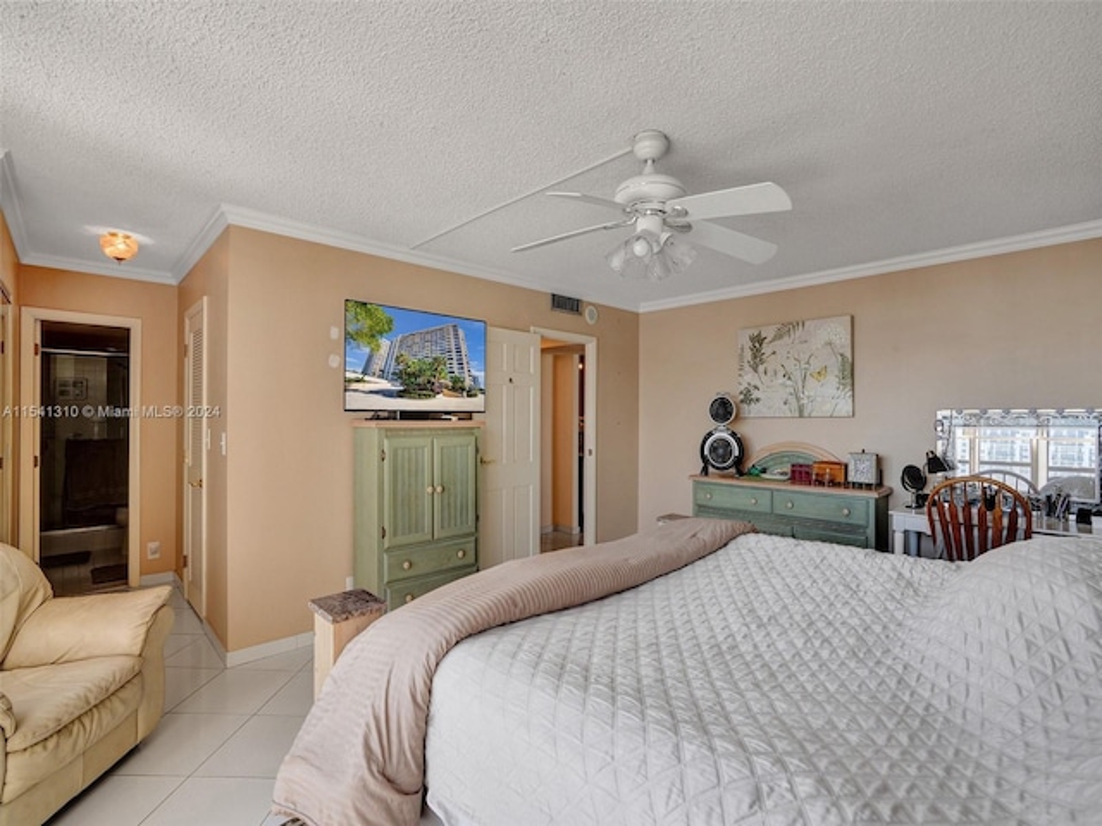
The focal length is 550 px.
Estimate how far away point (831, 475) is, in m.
4.020
